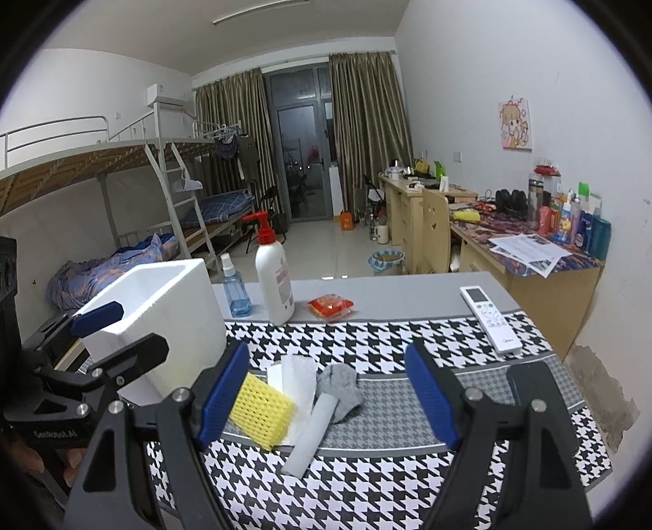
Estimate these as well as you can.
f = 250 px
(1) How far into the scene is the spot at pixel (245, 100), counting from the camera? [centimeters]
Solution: 302.8 centimeters
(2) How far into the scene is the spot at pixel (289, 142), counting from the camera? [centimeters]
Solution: 352.7 centimeters
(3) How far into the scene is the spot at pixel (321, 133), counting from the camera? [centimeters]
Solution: 342.1 centimeters
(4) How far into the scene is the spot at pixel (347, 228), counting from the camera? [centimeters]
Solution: 342.0 centimeters
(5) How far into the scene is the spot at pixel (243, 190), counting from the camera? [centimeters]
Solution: 357.4 centimeters
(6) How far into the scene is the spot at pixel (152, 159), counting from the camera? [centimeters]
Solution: 142.6 centimeters
